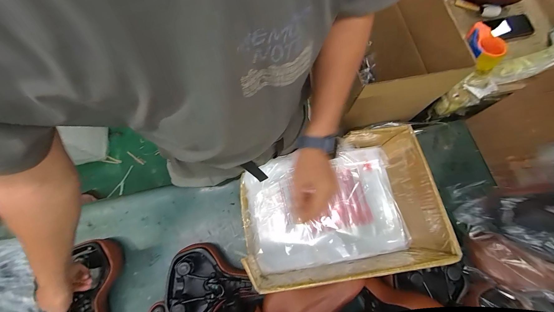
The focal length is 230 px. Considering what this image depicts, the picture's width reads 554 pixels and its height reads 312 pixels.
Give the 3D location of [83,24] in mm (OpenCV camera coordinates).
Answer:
(-131, -89, 158)

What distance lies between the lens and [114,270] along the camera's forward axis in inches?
23.49

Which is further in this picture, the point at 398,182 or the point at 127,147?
the point at 127,147

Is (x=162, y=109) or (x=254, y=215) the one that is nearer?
(x=162, y=109)

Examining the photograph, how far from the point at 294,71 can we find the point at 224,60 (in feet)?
0.290

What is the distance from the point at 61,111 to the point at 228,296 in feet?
1.749

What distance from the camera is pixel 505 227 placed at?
0.511 m

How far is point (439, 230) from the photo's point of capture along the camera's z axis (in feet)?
1.634

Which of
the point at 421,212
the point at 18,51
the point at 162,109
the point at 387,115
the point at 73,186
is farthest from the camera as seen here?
the point at 387,115

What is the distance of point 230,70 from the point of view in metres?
0.218

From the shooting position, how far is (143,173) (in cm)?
140.1

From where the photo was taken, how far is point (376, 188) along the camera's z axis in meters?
0.679

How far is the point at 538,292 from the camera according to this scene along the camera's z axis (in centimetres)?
51.2

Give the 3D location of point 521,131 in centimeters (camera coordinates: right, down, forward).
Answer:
(66.5, -6.6, 63.5)

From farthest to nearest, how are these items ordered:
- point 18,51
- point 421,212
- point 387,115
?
point 387,115 > point 421,212 > point 18,51

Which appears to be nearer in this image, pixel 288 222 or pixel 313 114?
pixel 313 114

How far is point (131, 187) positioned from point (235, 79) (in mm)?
1426

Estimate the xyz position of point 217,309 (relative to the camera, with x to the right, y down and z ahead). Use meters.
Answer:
(-0.146, 0.375, 0.573)

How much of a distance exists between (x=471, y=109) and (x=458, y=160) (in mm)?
182

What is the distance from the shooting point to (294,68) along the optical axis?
259 millimetres

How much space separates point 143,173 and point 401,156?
4.518 feet

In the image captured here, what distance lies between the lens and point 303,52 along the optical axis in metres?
0.249

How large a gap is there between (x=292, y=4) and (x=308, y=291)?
56.7 cm
